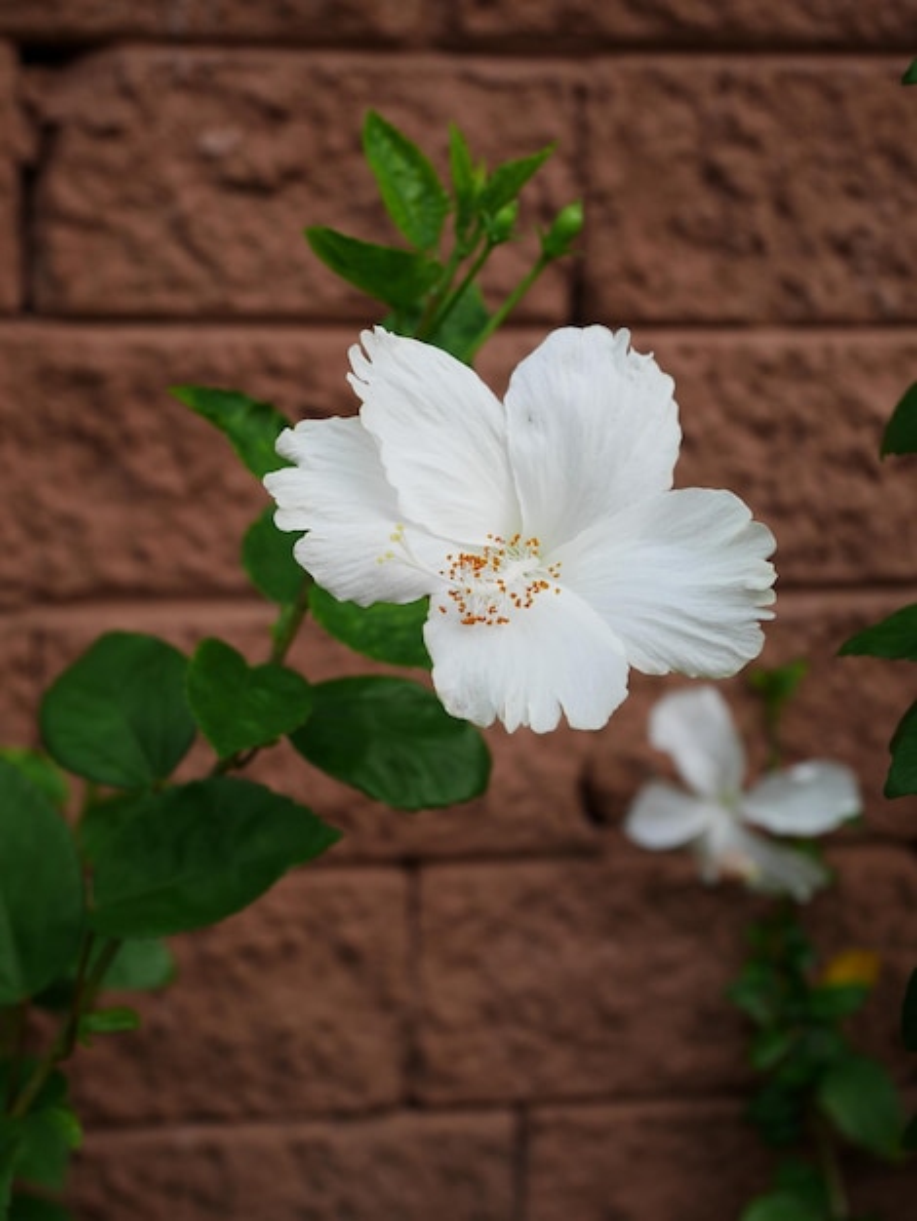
Q1. Estimate the distance that separates the white petal located at [677, 582] and the flower center located at [498, 580].
A1. 3.6 centimeters

Q2. In the actual world, the flower stem located at [508, 305] is how far from the white hibiscus flower located at [527, 525]?
A2. 5.6 centimeters

Q3. How much deeper does the surface at [697, 158] sit in the image than the white petal located at [677, 582]?
A3. 27.8 centimeters

Q4. I'd like to know the distance between the surface at [510, 143] and the surface at [697, 158].
A4. 6.1 centimeters

Q5. Compare the depth of the flower stem located at [508, 305] and the surface at [432, 104]; which is closer to the camera?
A5. The flower stem located at [508, 305]

Q6. The flower center located at [498, 580] vs the surface at [77, 414], which is nearer the lens?
A6. The flower center located at [498, 580]

Q7. Does the surface at [510, 143] or the white hibiscus flower located at [527, 525] sit farther from the camera?
A7. The surface at [510, 143]

